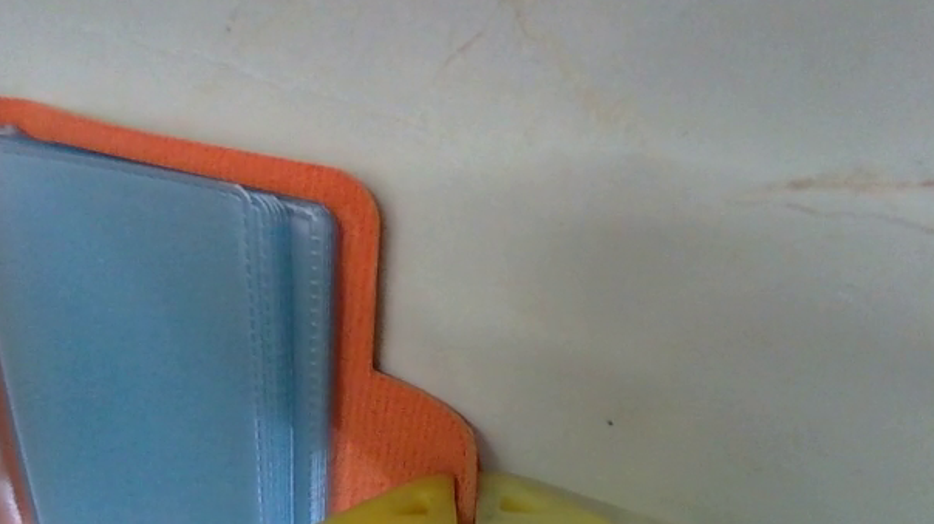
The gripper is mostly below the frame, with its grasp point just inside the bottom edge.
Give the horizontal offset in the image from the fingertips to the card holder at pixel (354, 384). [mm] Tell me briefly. 17 millimetres left, more or less.
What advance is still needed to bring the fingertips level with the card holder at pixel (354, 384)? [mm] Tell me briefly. About 6 millimetres, forward only.
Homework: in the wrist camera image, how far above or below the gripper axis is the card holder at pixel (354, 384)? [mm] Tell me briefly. 18 millimetres up relative to the gripper axis.
